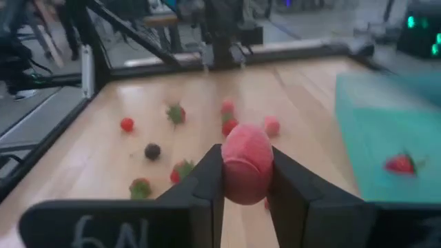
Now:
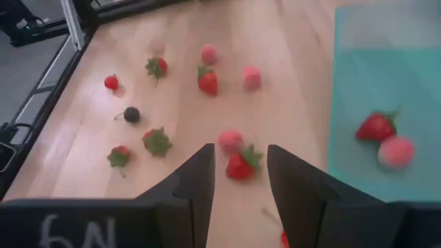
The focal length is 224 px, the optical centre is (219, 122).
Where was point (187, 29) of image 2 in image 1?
[199, 89]
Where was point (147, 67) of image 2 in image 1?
[167, 112]
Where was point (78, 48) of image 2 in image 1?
[86, 96]
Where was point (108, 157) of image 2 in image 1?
[129, 188]
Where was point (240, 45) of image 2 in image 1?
[253, 103]
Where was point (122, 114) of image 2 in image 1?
[140, 150]
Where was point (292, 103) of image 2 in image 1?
[312, 146]
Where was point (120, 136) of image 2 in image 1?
[138, 170]
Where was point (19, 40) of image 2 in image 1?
[17, 85]
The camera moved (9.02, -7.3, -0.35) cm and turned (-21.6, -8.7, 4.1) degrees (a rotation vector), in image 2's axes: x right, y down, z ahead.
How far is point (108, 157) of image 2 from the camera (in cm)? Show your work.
Same point in image 1: (129, 188)
Lens distortion: small
Without the rotation = (129, 188) rotated by (21.6, 8.7, -4.1) degrees = (171, 105)
Shift in x = 171 - 108 = 63 px
Pixels from centre = 171 - 219 = -48 px
Depth = (focal length * move right - pixels from centre * move ahead) / shift = (224 * 9.02 - (-48) * (-0.35)) / 63 = (2020.48 - 16.8) / 63 = 2003.68 / 63 = 31.8 cm
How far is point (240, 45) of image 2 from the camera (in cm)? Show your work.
Same point in image 1: (253, 103)
Lens distortion: small
Without the rotation = (253, 103) rotated by (21.6, 8.7, -4.1) degrees = (291, 4)
Shift in x = 291 - 240 = 51 px
Pixels from centre = 291 - 219 = 72 px
Depth = (focal length * move right - pixels from centre * move ahead) / shift = (224 * 9.02 - 72 * (-0.35)) / 51 = (2020.48 - (-25.2)) / 51 = 2045.68 / 51 = 40.1 cm
